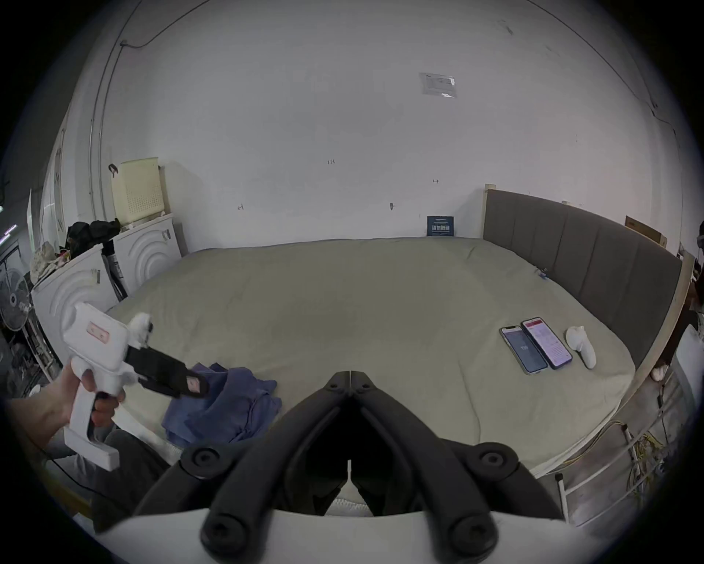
How far does point (270, 402) sit from point (191, 154) in millimetres?

1681 mm

How far does point (360, 230) sit from point (237, 278) in millimetres?

764 mm

How far does point (212, 273) sit from point (393, 358) in millimetres?

891 mm

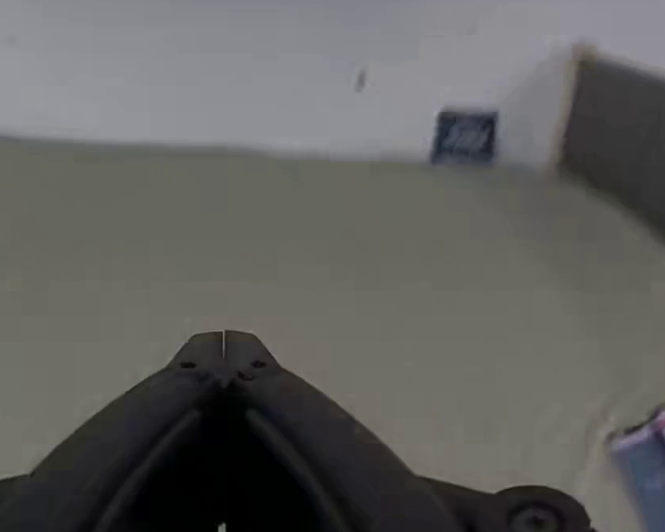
How far does point (544, 93) sit from point (18, 364) in millimetres?

1372 mm

How far does point (499, 171) sit from point (149, 172) in millimetres?

978 mm

How far does point (551, 118) sit from point (503, 126) in millimetres?

173 mm

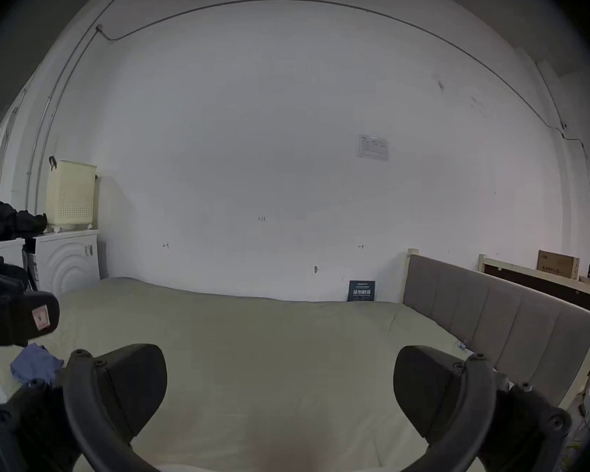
How far does point (310, 235) sit from point (314, 167) in millimetres?

411 mm

How far does point (326, 186) sit from point (262, 139) in millimetres?

484 mm

How far does point (122, 277) sit from point (138, 327) in millimetres?

802 mm

